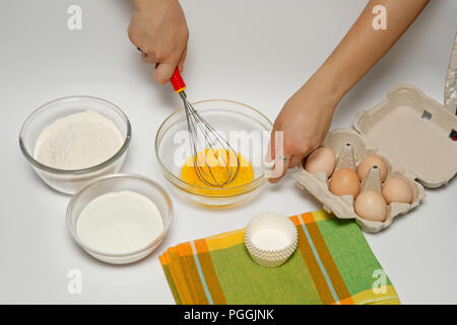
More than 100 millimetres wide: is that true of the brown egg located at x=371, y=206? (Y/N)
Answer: N
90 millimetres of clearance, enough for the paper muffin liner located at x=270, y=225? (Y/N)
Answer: Y
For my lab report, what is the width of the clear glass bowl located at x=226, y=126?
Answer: That'd be about 167 millimetres.
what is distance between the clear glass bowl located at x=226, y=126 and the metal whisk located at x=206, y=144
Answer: About 44 millimetres.
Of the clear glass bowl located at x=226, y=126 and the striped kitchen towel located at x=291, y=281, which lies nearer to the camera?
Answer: The striped kitchen towel sits closer.
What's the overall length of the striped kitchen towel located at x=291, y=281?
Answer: It measures roughly 276 millimetres.
